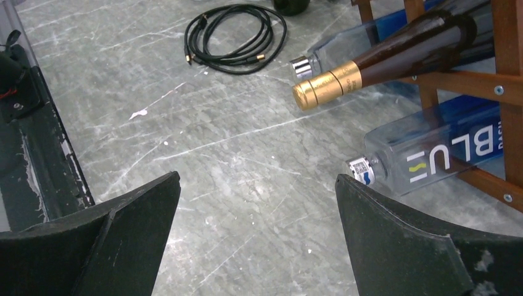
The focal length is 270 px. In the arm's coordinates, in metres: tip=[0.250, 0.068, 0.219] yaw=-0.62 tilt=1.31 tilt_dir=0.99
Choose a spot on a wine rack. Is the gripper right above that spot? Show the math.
Wine rack: pixel (498, 86)
Where the gripper would land: (284, 231)
Gap right in the picture ≈ 0.188 m
Gap up in the picture ≈ 0.089 m
Picture right, in the arm's axes = (cos(yaw), sin(yaw)) = (cos(-0.62), sin(-0.62)) = (0.814, -0.581)
Picture up, in the arm's axes = (-sin(yaw), cos(yaw)) = (0.581, 0.814)
Move = gap right × picture right + gap up × picture up = 0.188 × (0.814, -0.581) + 0.089 × (0.581, 0.814) = (0.205, -0.037) m
Goal = tip + move = (0.250, 0.068) + (0.205, -0.037) = (0.455, 0.031) m
Length of the move = √(0.205² + (-0.037)²) = 0.208 m
Lined up (within 0.02 m)? 0.208 ≥ 0.02, so no
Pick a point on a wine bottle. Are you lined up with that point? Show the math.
Wine bottle: pixel (443, 41)
Where the gripper would land: (284, 231)
Gap right in the picture ≈ 0.161 m
Gap up in the picture ≈ 0.143 m
Picture right, in the arm's axes = (cos(yaw), sin(yaw)) = (cos(-0.62), sin(-0.62)) = (0.814, -0.581)
Picture up, in the arm's axes = (-sin(yaw), cos(yaw)) = (0.581, 0.814)
Move = gap right × picture right + gap up × picture up = 0.161 × (0.814, -0.581) + 0.143 × (0.581, 0.814) = (0.214, 0.023) m
Goal = tip + move = (0.250, 0.068) + (0.214, 0.023) = (0.464, 0.091) m
Length of the move = √(0.214² + 0.023²) = 0.215 m
Lined up (within 0.02 m)? 0.215 ≥ 0.02, so no
